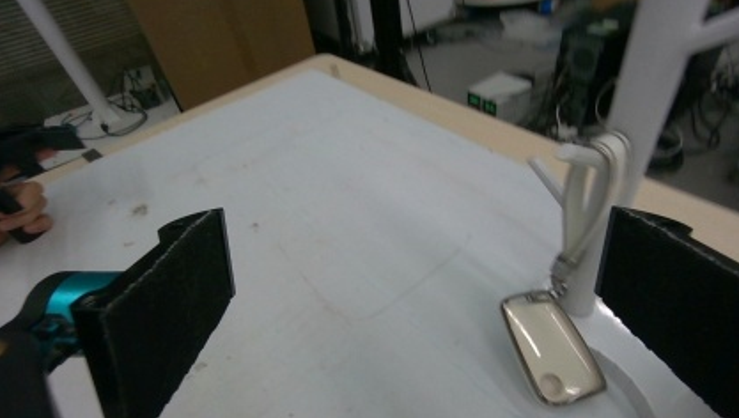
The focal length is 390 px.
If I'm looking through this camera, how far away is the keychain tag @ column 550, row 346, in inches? 9.4 inches
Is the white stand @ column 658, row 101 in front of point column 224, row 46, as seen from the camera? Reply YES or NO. YES
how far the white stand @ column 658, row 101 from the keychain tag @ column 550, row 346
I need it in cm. 15.3 centimeters
